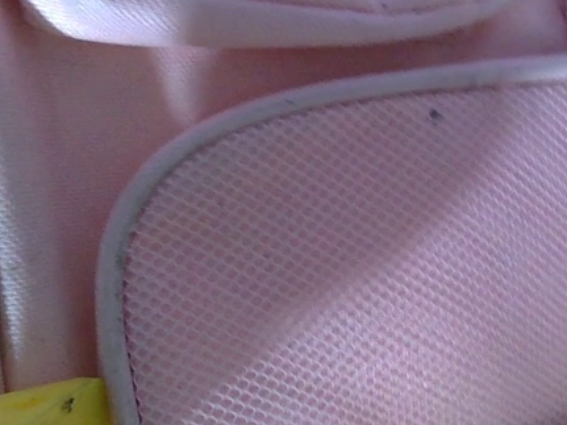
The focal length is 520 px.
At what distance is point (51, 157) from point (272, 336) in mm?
55

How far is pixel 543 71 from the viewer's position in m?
0.11

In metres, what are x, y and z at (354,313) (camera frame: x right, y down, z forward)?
(0.015, 0.021, 0.105)

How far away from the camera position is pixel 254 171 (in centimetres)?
10.1

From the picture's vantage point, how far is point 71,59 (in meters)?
0.10

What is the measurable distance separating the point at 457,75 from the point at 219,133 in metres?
0.05

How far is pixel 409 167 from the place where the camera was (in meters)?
0.11

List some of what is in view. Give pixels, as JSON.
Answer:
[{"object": "pink mesh panel", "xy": [440, 291]}]

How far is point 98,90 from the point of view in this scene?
0.349 feet

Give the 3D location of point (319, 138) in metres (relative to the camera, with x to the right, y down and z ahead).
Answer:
(0.007, -0.015, 0.103)

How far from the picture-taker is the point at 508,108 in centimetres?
10.9

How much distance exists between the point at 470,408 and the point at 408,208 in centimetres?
4.7

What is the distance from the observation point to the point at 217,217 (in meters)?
0.10

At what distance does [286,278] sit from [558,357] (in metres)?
0.07

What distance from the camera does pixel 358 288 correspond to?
0.343ft
